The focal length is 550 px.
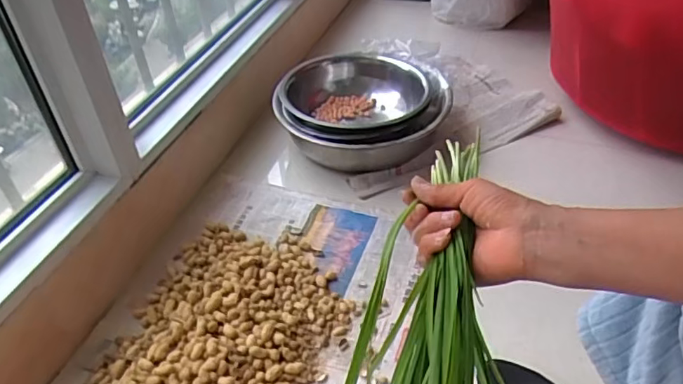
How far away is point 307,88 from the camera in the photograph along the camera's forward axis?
1292mm

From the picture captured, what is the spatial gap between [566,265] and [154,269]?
80.8cm

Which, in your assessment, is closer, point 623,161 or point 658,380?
point 658,380

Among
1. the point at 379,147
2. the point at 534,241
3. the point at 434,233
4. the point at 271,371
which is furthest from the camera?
the point at 379,147

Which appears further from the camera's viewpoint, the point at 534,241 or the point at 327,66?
the point at 327,66

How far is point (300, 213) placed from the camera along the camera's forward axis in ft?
3.583

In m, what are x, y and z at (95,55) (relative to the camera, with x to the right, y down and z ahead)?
(-0.357, -0.198, 0.816)

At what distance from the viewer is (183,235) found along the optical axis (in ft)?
3.485

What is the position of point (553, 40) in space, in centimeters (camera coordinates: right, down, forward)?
(46.3, -33.1, 116.6)

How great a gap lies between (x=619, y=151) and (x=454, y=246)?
3.251 feet

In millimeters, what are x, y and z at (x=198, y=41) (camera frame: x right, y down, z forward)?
(-328, -346, 1275)

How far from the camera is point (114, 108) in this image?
878mm

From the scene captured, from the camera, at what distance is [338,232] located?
41.07 inches

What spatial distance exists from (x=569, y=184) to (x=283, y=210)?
2.108ft

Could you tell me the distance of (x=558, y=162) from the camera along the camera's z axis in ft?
4.010

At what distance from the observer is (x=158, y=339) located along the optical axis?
0.839 meters

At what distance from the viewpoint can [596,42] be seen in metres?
1.149

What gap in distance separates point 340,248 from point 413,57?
535 mm

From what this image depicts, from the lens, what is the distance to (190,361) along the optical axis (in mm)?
804

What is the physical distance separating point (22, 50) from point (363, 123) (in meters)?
0.669

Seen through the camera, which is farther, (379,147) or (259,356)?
(379,147)

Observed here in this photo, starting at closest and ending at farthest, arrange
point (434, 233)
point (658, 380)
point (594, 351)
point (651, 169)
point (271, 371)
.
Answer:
point (434, 233), point (658, 380), point (594, 351), point (271, 371), point (651, 169)

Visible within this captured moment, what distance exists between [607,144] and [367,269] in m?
0.668
